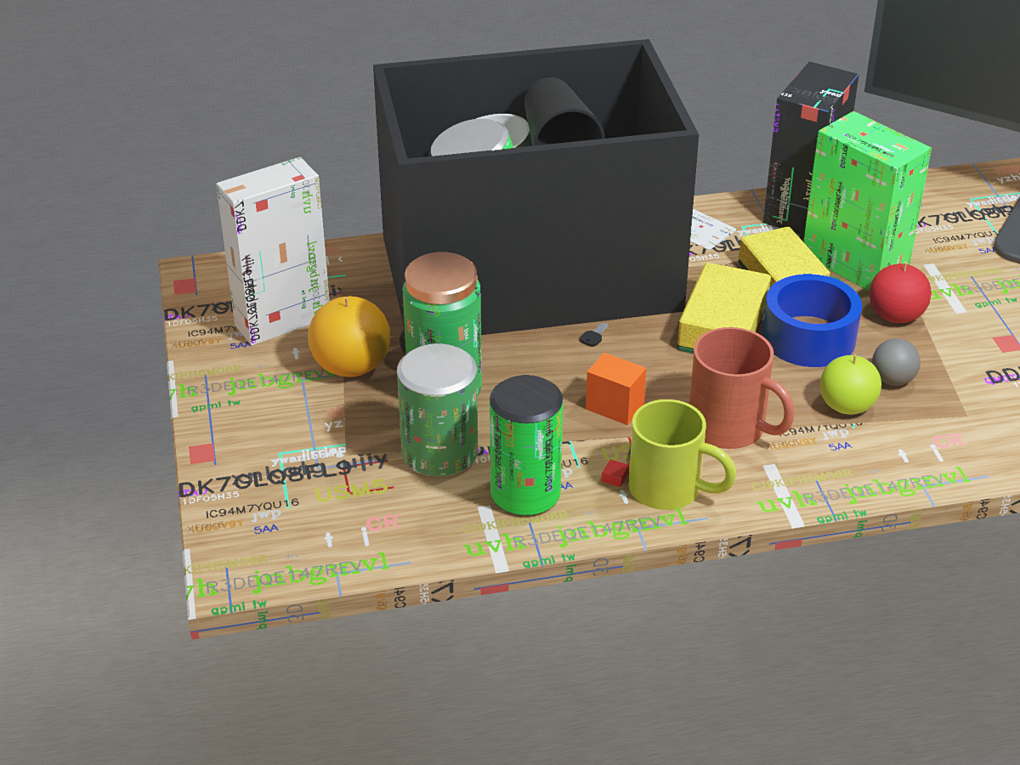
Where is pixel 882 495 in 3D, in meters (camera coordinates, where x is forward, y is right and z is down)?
(1.597, 0.351, 0.107)

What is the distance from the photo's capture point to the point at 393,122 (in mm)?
1696

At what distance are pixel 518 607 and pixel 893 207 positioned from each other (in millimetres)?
1055

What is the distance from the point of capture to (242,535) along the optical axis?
1557 mm

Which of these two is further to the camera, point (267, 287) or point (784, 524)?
point (267, 287)

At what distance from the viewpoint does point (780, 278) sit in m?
1.804

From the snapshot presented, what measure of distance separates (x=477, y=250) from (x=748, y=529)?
401 millimetres

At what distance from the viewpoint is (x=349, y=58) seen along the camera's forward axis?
3.925 metres

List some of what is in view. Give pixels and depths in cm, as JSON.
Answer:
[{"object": "key", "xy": [593, 336], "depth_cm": 177.9}, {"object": "block", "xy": [615, 388], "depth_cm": 165.5}]

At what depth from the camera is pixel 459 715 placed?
243.8cm

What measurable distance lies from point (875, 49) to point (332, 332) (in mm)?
712

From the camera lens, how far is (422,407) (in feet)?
5.116

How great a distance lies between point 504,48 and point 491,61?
7.237 ft

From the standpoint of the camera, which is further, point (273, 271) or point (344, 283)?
point (344, 283)

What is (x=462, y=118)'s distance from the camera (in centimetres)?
183.7

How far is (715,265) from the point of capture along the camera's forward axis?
5.956ft

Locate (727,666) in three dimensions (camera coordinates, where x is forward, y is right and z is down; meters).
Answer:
(2.507, 0.321, 0.421)

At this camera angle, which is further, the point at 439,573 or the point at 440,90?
the point at 440,90
